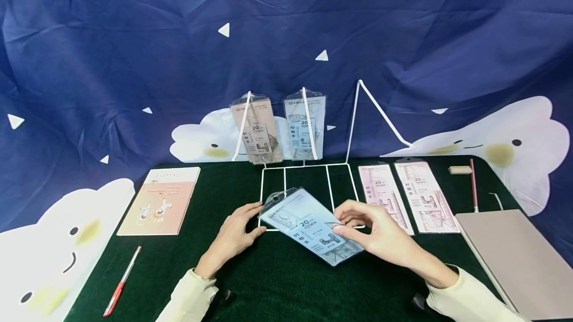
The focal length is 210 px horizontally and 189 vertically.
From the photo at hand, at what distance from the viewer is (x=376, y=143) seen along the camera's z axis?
0.555m

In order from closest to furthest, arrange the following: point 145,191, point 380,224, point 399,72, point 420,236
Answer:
point 380,224, point 399,72, point 420,236, point 145,191

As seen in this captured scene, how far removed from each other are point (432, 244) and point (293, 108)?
1.473ft

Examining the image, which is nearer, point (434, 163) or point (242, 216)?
point (242, 216)

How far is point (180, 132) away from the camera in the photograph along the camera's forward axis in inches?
22.78

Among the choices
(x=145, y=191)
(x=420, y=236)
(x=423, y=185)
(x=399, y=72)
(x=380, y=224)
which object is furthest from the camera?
(x=145, y=191)

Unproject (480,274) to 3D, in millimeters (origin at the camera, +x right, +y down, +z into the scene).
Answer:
(397, 253, 426)

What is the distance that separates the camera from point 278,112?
0.520m

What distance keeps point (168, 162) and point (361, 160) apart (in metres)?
0.658

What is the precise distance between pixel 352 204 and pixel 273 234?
248mm

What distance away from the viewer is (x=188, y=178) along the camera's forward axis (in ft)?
2.216

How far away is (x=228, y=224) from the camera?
0.482 meters

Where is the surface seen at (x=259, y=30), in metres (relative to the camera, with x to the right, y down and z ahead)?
(-0.037, -0.243, 0.359)

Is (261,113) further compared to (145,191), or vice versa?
(145,191)

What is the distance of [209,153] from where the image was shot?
65.7 cm

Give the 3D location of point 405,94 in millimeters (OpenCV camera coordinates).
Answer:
(250, -148, 431)

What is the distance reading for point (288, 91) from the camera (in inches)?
18.34

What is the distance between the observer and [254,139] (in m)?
0.521

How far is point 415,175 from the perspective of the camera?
58.3 centimetres

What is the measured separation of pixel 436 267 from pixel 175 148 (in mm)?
684

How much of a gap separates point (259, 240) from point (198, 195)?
247 mm

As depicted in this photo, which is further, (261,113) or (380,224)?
(261,113)

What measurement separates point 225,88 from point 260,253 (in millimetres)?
416
